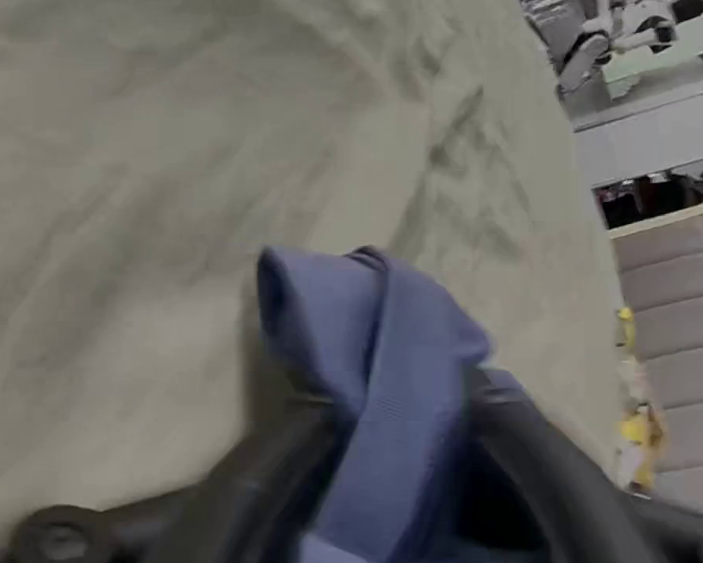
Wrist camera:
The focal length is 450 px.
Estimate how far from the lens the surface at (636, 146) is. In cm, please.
267.6 centimetres.
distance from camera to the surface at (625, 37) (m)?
2.158 metres.
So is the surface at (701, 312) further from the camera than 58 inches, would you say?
No.
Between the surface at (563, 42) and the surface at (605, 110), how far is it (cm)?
100.8 centimetres.
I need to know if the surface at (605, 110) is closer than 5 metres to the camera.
Yes.
